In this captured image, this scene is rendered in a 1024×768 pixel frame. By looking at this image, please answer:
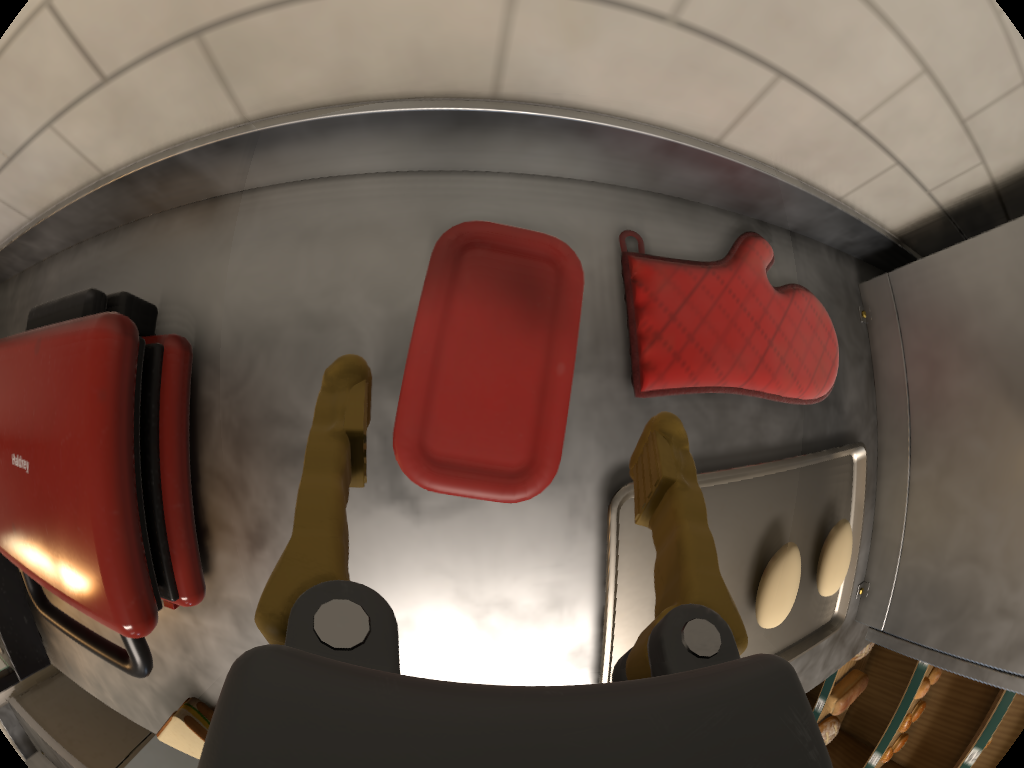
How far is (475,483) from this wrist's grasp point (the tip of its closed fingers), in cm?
8.2

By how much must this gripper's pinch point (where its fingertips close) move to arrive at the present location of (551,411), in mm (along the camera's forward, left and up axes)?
(78, -23, -4)

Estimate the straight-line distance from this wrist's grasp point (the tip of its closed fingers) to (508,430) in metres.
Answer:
0.078

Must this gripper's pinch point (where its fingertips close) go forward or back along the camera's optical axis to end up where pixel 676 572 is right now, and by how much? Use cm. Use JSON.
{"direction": "back", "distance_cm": 5.9}

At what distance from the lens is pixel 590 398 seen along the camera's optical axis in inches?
11.33

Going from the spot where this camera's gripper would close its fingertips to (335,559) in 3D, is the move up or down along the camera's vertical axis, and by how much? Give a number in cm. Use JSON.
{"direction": "down", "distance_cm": 2.0}

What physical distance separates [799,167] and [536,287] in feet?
1.037

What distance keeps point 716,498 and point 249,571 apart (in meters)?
0.415

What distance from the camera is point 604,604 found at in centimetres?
27.0

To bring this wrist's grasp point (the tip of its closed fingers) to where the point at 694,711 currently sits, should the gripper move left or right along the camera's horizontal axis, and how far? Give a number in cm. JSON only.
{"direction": "right", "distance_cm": 2.4}

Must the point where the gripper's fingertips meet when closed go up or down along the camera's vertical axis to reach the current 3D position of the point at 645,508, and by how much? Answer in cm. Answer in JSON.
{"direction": "down", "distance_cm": 2.7}

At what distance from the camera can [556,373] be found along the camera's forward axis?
21.6cm

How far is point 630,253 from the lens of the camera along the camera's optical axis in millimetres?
290

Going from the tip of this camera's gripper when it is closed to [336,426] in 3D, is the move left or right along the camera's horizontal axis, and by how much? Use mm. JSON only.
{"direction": "left", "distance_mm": 46}

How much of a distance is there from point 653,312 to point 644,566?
0.212 meters

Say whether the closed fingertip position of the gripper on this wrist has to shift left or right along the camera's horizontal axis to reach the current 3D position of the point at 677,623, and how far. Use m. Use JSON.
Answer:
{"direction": "right", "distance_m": 0.032}

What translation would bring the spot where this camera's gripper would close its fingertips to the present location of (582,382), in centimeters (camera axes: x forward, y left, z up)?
(15.3, -5.6, 1.3)

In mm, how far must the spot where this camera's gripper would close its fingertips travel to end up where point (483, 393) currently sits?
79

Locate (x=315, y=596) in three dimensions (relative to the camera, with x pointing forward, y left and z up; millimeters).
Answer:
(48, 32, -34)

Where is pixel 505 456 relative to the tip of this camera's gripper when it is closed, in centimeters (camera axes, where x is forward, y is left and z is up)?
(7.5, 0.3, -2.9)
